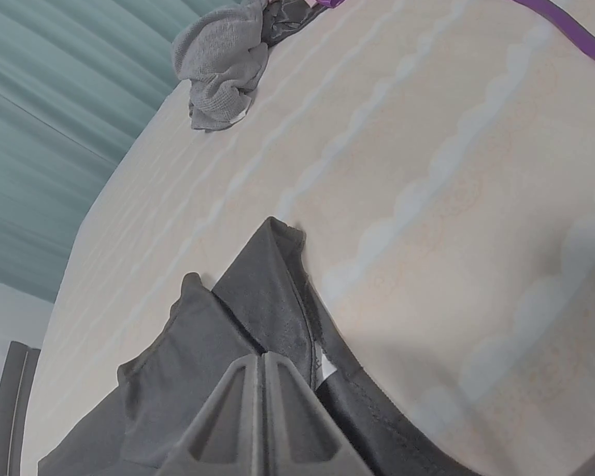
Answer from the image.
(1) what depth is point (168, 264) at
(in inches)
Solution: 10.7
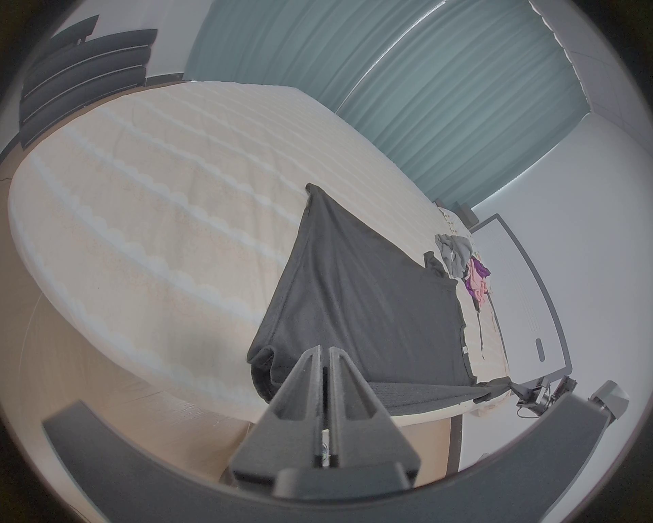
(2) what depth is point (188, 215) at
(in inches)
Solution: 6.4
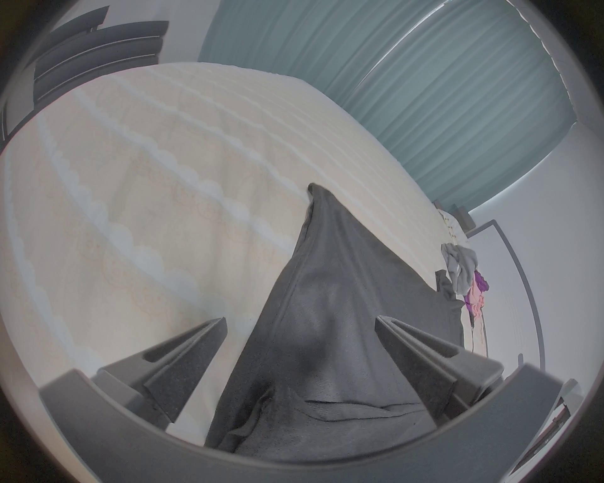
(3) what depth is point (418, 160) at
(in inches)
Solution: 49.0
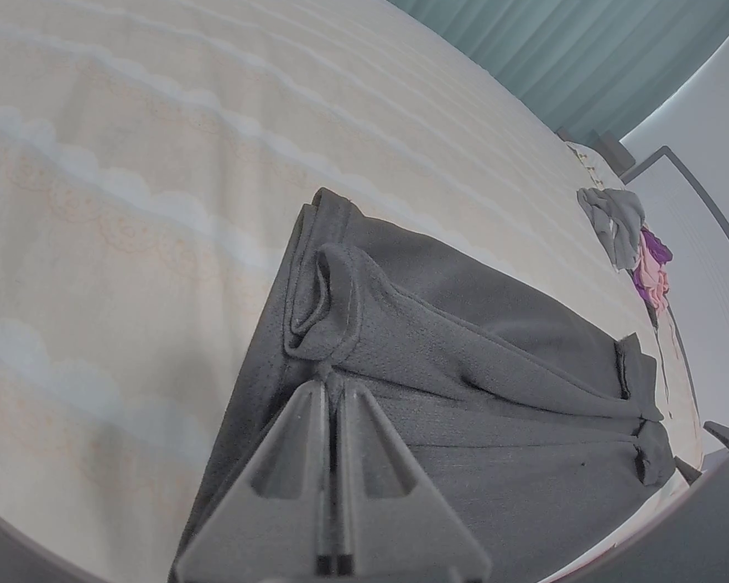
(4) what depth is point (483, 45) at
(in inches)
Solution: 43.7
